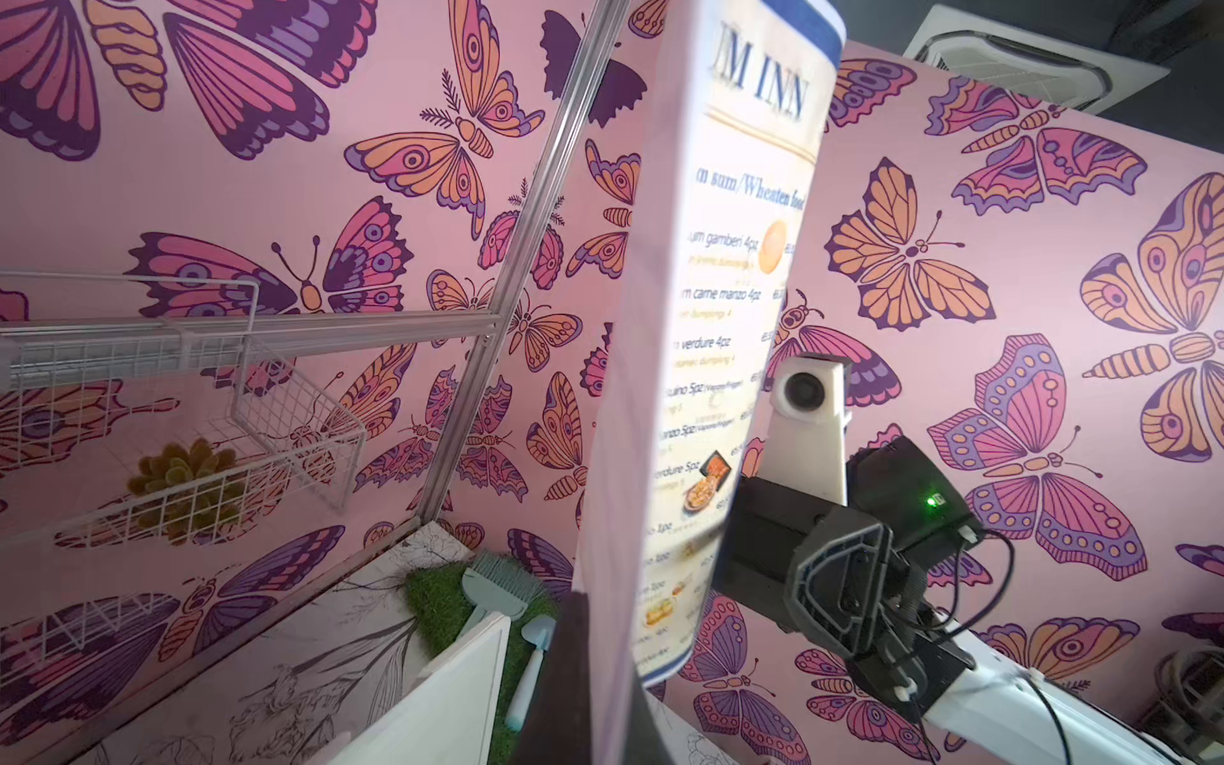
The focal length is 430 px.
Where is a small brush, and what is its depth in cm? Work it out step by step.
Location: (499, 585)
Edges: (462, 579), (515, 619)
Span in pixels = √((515 − 462)² + (619 − 579)²) = 66 px
Real span ≈ 10.7 cm
Depth = focal length × real span / span in pixels = 430 × 10.7 / 66 = 69.7 cm
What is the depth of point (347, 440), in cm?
59.2
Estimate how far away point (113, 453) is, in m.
0.35
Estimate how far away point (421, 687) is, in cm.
29.4
